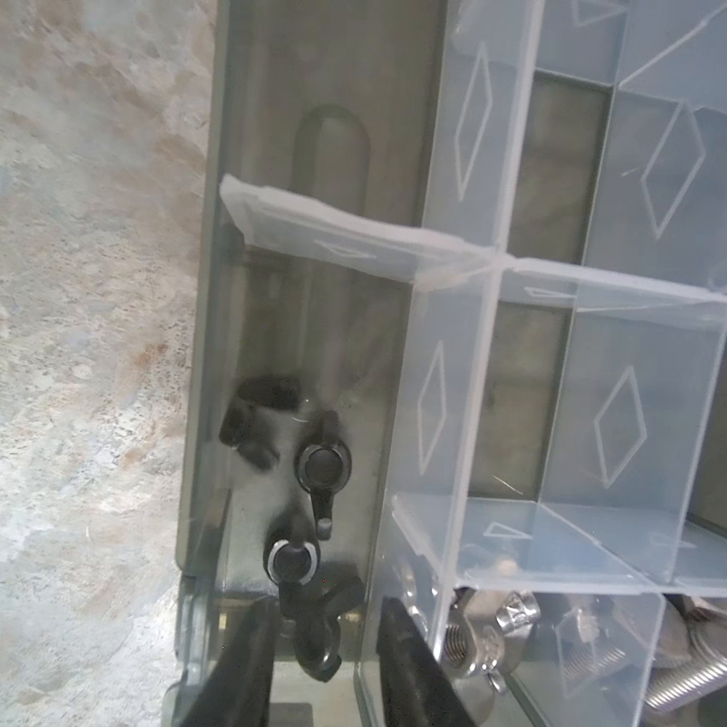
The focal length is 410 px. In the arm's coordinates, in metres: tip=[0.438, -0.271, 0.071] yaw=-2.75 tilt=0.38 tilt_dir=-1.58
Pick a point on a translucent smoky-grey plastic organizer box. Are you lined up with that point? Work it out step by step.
Translucent smoky-grey plastic organizer box: pixel (700, 64)
Going straight down, the gripper lands at: (301, 515)
Offset right in the image ≈ 0.108 m
Offset up in the image ≈ 0.132 m
Image right, in the arm's axes = (cos(yaw), sin(yaw)) = (cos(-2.75), sin(-2.75)) = (-0.924, -0.382)
Image up, in the arm's axes = (-sin(yaw), cos(yaw)) = (0.382, -0.924)
Move = offset right × image right + offset up × image up = 0.108 × (-0.924, -0.382) + 0.132 × (0.382, -0.924) = (-0.049, -0.163) m
Goal = tip + move = (0.438, -0.271) + (-0.049, -0.163) = (0.389, -0.434) m
Distance to move = √((-0.049)² + (-0.163)²) = 0.170 m
Lined up (within 0.02 m)? 0.170 ≥ 0.02, so no
